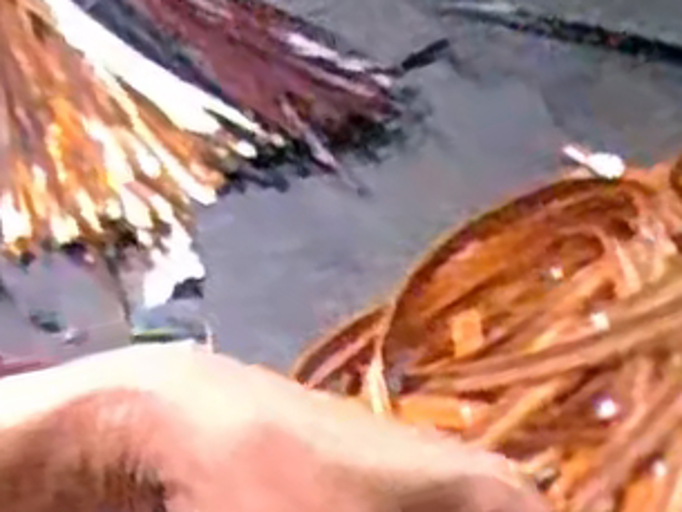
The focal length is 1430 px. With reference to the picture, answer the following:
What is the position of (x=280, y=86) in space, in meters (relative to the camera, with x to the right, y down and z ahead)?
(-0.044, -0.121, 1.025)

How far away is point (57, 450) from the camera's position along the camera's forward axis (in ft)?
1.200

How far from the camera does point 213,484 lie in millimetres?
359

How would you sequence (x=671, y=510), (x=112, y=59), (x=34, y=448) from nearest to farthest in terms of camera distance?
(x=34, y=448) < (x=671, y=510) < (x=112, y=59)

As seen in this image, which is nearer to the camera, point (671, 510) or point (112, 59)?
point (671, 510)

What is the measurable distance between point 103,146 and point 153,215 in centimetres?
6.6

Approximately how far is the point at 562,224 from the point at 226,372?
1.557 feet

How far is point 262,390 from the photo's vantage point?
1.224 feet

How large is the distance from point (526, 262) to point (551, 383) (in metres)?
0.136

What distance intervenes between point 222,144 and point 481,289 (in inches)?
9.16

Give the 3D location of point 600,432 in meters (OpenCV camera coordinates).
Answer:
(0.118, 0.082, 0.700)

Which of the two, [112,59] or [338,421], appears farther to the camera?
[112,59]

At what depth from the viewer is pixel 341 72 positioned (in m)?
1.017

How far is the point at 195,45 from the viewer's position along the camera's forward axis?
1073 millimetres

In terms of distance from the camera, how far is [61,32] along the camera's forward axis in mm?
1113

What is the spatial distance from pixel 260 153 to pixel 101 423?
0.625 m

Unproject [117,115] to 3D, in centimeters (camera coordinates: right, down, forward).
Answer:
(-16.2, -10.3, 103.0)

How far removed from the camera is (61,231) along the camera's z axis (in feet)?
2.997

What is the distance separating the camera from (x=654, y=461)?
0.685 m

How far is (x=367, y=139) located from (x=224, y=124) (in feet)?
0.325

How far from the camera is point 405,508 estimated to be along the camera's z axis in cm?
36.6

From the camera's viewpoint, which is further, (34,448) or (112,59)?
(112,59)

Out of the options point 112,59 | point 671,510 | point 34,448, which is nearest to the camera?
point 34,448
